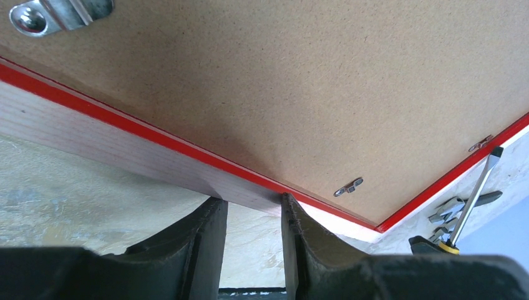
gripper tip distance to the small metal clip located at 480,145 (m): 0.217
